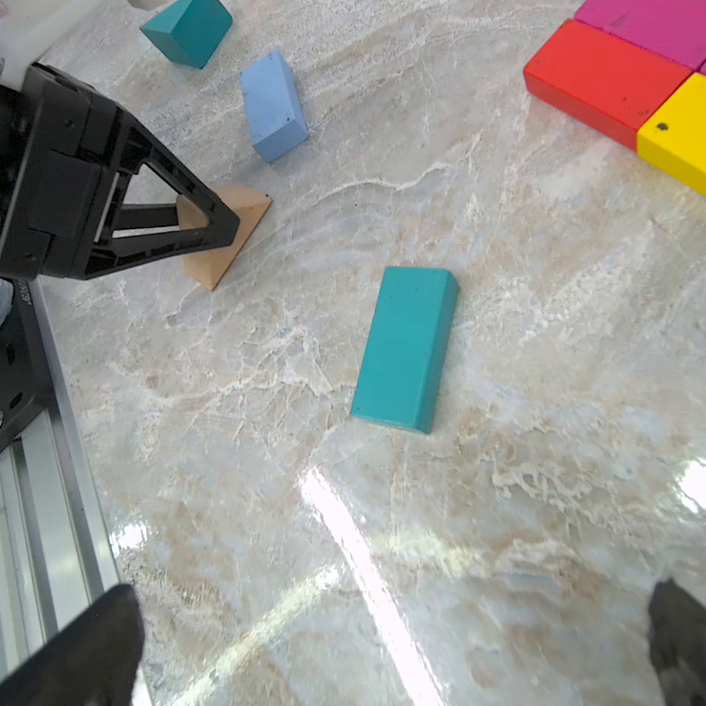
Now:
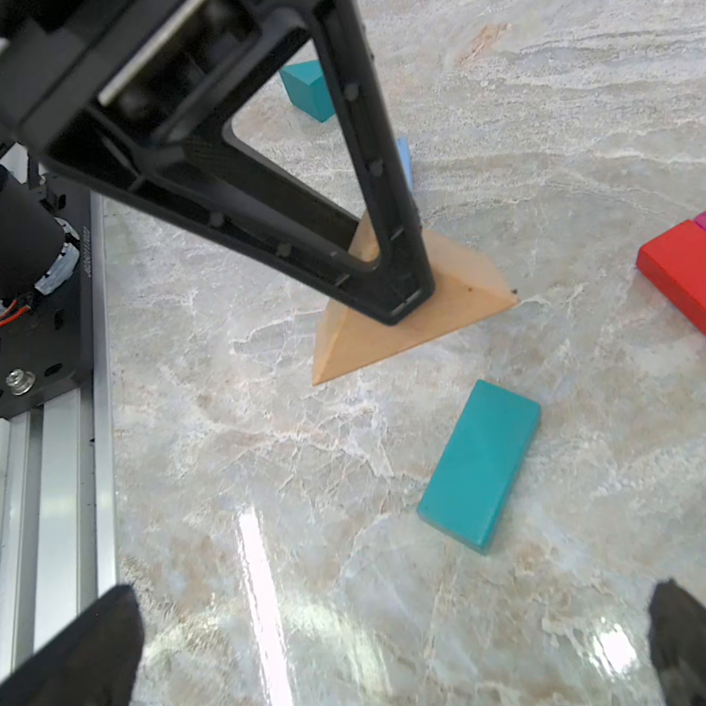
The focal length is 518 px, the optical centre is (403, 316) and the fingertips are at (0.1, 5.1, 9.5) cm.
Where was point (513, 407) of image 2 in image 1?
[422, 283]
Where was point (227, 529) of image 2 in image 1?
[196, 490]
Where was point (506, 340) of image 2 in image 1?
[414, 219]
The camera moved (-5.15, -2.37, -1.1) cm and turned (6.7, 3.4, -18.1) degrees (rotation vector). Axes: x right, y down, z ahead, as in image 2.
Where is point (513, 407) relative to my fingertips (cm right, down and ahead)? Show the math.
Match in image 1: (422, 283)
Lens distortion: small
Corrected for the turn = (422, 283) rotated by (-6.7, -3.4, 18.1) degrees = (392, 345)
Shift in x = 392 − 513 = -121 px
Pixels from centre = 392 − 403 = -11 px
Depth = (focal length × move right − pixels from centre × move ahead) / shift = (518 × (-5.15) − (-11) × (-1.1)) / (-121) = (-2667.7 − 12.1) / (-121) = -2679.8 / (-121) = 22.1 cm
Right of the camera ≈ 4.7 cm
Down from the camera ≈ 3.7 cm
Offset = (right, down, depth) − fingertips = (4.7, 3.7, 22.1) − (0.1, 5.1, 9.5) = (4.6, -1.4, 12.6) cm
Is that point where the fingertips would close? no
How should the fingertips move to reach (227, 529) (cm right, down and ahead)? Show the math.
Match in image 1: (196, 490)
Lens distortion: small
Corrected for the turn = (196, 490) rotated by (-6.7, -3.4, 18.1) degrees = (93, 481)
Shift in x = 93 − 227 = -134 px
Pixels from centre = 93 − 403 = -310 px
Depth = (focal length × move right − pixels from centre × move ahead) / shift = (518 × (-5.15) − (-310) × (-1.1)) / (-134) = (-2667.7 − 341) / (-134) = -3008.7 / (-134) = 22.5 cm
Right of the camera ≈ -7.6 cm
Down from the camera ≈ 8.6 cm
Offset = (right, down, depth) − fingertips = (-7.6, 8.6, 22.5) − (0.1, 5.1, 9.5) = (-7.7, 3.5, 13.0) cm
Is that point where the fingertips would close? no
